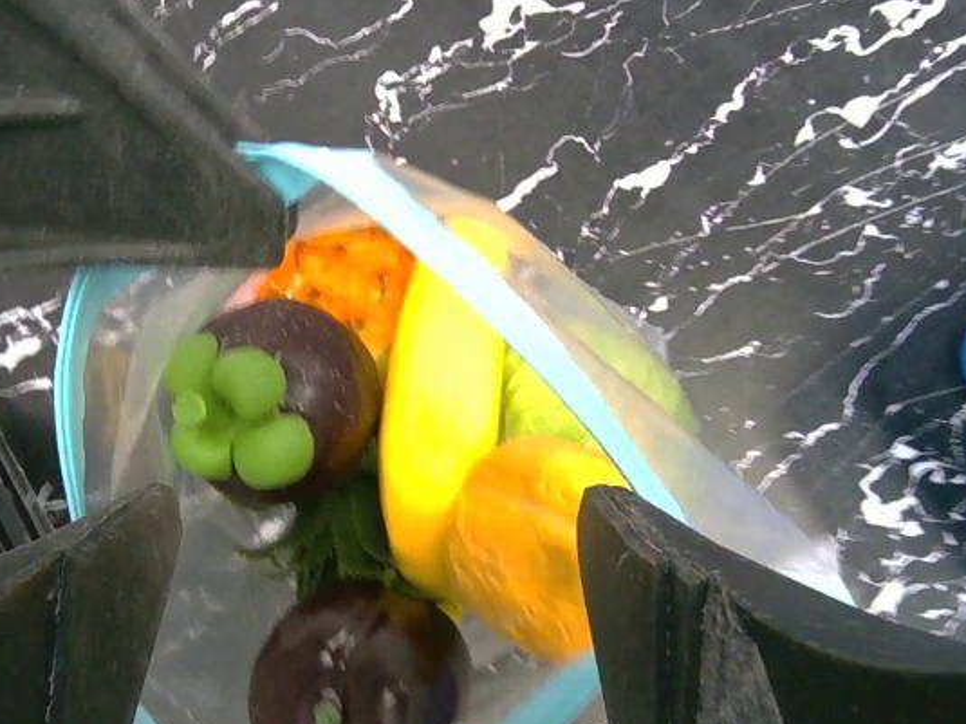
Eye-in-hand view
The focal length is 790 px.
remaining TCP advance to the dark purple fruit near (273, 381) = 6.6 cm
lateral correction for the dark purple fruit near (273, 381) = left
the banana near (437, 436) left-right relation to gripper = right
the banana near (437, 436) forward offset from the jaw tips along the gripper's axis = 5.8 cm
